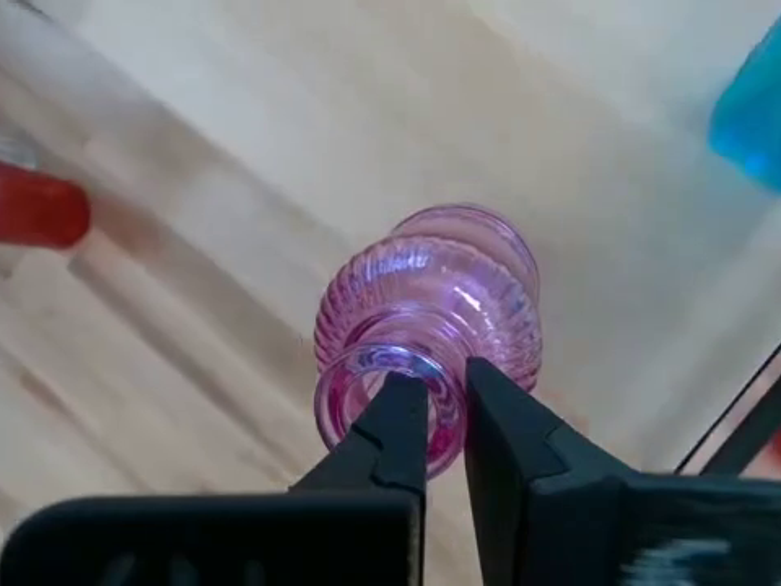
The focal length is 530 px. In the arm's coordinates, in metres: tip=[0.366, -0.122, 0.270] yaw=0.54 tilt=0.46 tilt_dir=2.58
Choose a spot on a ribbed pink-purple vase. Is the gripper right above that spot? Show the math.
Ribbed pink-purple vase: pixel (430, 300)
Spot straight below the gripper: (478, 349)
Gap right in the image ≈ -0.004 m
Gap up in the image ≈ 0.017 m
Image right, in the arm's axes = (cos(yaw), sin(yaw)) = (cos(0.54), sin(0.54)) = (0.858, 0.514)
Image up, in the arm's axes = (-sin(yaw), cos(yaw)) = (-0.514, 0.858)
Move = gap right · image right + gap up · image up = -0.004 · (0.858, 0.514) + 0.017 · (-0.514, 0.858) = (-0.012, 0.013) m
New position = tip + move = (0.366, -0.122) + (-0.012, 0.013) = (0.354, -0.109) m
Length of the move = √((-0.012)² + 0.013²) = 0.018 m
Lined up (within 0.02 m)? 0.018 < 0.02, so yes
